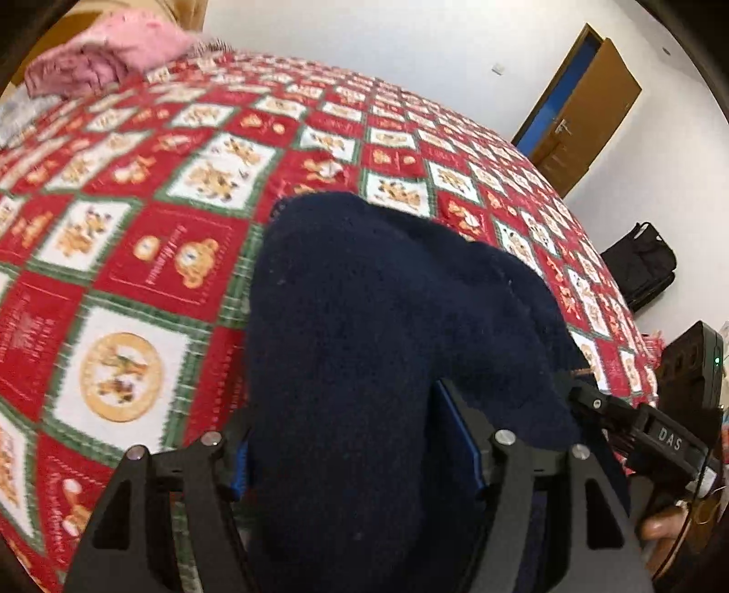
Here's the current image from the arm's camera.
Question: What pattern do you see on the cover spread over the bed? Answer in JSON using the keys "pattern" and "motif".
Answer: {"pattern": "patchwork-style checks", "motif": "teddy bears"}

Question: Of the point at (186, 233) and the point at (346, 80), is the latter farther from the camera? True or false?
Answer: true

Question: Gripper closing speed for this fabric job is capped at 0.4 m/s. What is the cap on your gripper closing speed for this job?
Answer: 0.4 m/s

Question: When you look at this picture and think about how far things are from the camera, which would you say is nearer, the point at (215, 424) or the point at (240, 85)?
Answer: the point at (215, 424)

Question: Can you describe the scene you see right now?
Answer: I'm looking over a bed with a patterned cover, with a dark navy piece of fabric at my gripper's jaws. Pink bedding is bundled at the far left, and a wooden door stands ajar in the white wall at the upper right. A black bag and part of another black device are also visible on the right side.

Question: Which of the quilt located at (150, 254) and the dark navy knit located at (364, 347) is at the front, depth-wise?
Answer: the dark navy knit

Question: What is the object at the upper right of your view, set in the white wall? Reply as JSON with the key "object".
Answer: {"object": "wooden door"}

